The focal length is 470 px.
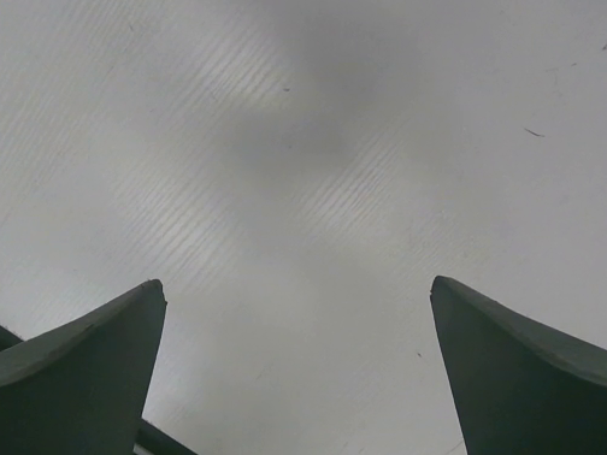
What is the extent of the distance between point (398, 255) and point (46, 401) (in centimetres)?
26.6

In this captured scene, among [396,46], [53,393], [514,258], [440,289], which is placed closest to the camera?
[53,393]

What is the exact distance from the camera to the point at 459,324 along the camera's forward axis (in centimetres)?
12.5

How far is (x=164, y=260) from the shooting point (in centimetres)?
31.7

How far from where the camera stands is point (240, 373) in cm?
34.7

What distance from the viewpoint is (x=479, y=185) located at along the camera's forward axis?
0.31 m

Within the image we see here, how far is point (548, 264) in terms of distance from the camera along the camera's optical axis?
0.33 metres

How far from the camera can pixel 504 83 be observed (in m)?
0.29

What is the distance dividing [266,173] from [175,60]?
0.09 metres

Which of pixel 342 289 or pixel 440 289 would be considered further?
pixel 342 289

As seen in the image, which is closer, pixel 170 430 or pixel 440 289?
pixel 440 289

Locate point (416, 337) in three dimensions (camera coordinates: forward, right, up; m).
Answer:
(0.342, 0.082, -0.080)

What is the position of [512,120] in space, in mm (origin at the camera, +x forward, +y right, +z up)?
(297, 132, 67)

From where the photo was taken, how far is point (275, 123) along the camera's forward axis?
11.52 inches

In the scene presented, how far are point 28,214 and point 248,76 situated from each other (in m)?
0.17

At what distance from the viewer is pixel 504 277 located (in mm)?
329

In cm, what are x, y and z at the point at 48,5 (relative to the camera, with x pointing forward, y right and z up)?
(26.8, -14.6, 12.8)

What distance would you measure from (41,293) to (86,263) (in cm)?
4.1

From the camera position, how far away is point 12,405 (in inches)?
2.77

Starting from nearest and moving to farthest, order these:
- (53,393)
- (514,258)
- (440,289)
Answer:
1. (53,393)
2. (440,289)
3. (514,258)

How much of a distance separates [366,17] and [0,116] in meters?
0.23

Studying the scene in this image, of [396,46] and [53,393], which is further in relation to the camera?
[396,46]

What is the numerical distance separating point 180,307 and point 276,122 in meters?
0.14
